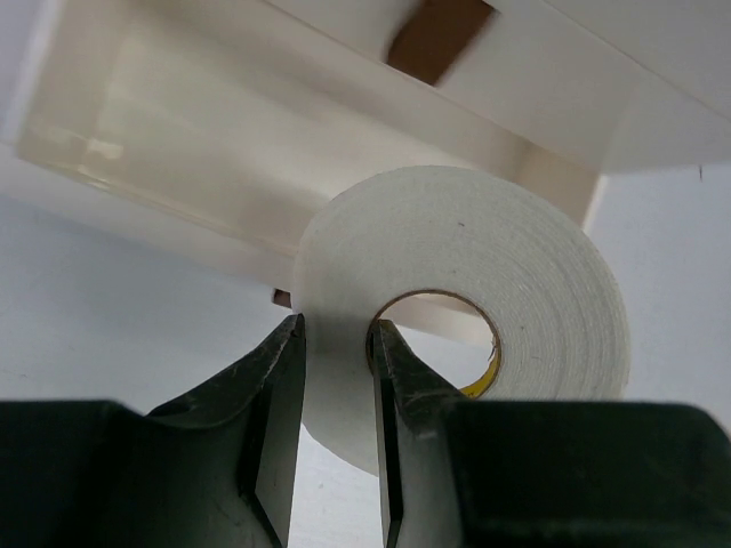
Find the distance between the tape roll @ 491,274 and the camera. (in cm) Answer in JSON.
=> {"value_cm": 14.0}
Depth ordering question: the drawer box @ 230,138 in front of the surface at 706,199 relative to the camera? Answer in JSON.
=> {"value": true}
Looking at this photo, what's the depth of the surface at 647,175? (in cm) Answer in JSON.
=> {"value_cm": 31.7}
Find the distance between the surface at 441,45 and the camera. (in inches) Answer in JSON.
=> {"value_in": 5.5}
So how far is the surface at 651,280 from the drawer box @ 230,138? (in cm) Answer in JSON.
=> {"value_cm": 31.2}
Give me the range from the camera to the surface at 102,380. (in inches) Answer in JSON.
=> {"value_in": 9.2}
